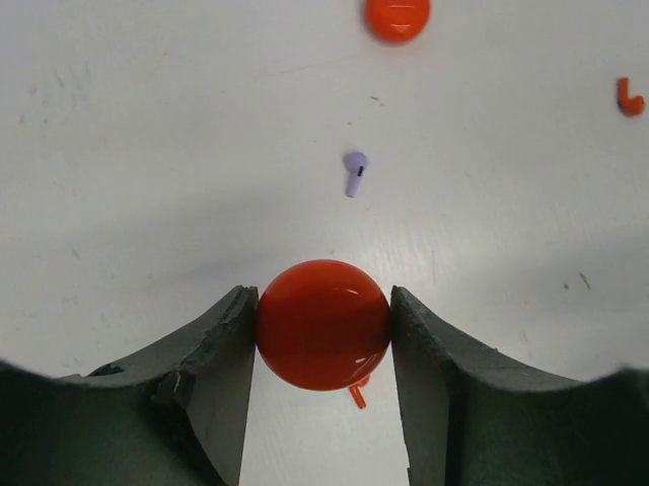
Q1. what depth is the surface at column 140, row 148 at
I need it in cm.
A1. The camera is 28.8 centimetres from the surface at column 140, row 148.

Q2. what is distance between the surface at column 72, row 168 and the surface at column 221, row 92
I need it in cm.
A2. Straight line: 12.1 centimetres.

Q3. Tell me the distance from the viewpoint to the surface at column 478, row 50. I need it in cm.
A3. Depth: 30.9 centimetres.

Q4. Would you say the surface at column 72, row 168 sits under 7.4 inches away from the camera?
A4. No

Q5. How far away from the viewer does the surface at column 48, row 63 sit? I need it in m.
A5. I'd say 0.285 metres.

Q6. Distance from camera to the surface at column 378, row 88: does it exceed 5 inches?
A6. Yes

